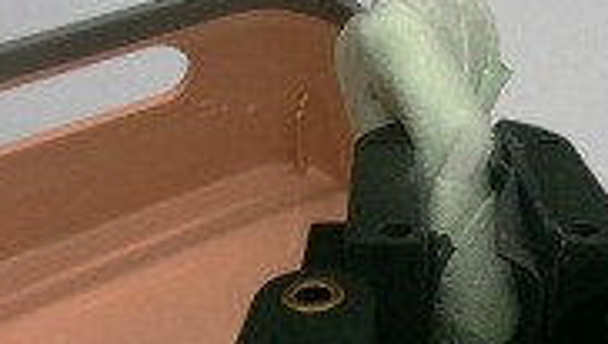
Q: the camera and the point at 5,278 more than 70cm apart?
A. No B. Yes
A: A. No
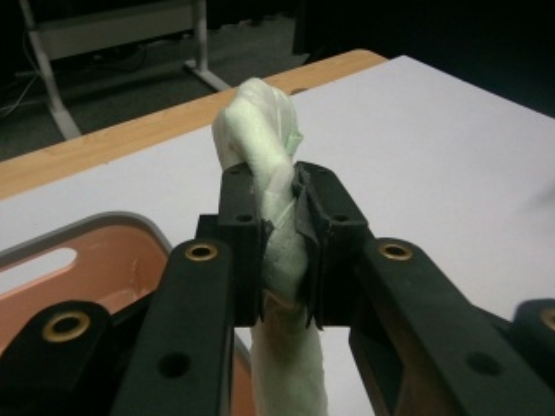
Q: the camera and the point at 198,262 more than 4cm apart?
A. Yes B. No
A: A. Yes
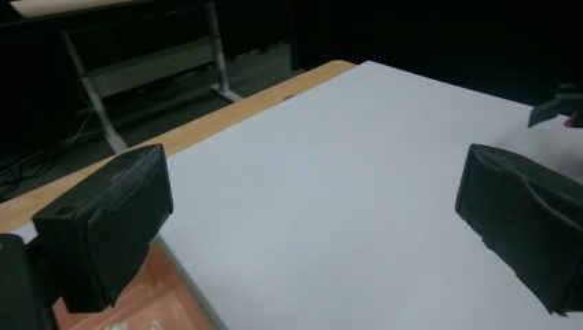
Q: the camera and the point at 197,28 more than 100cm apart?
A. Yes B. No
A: A. Yes
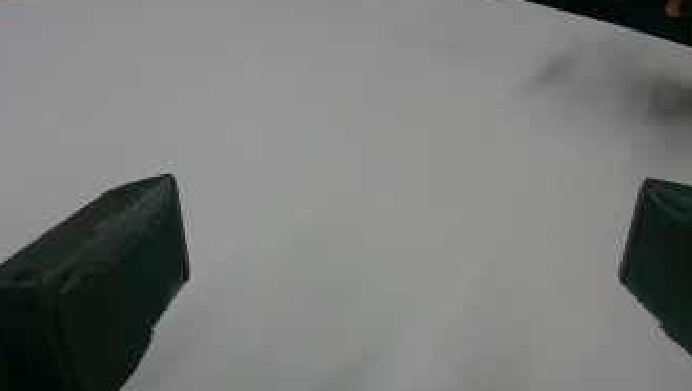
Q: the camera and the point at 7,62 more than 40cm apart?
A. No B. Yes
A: A. No
